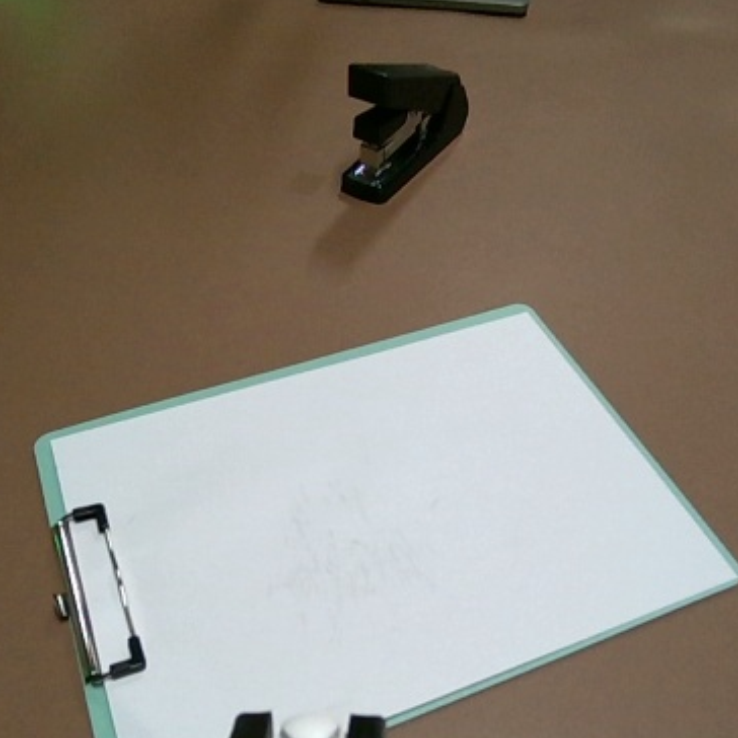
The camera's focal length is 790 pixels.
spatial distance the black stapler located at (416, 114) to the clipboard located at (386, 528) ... 34.4 centimeters
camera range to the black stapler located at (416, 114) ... 57.4 centimeters
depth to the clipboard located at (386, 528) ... 39.6 centimeters
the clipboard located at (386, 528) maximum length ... 30.6 centimeters
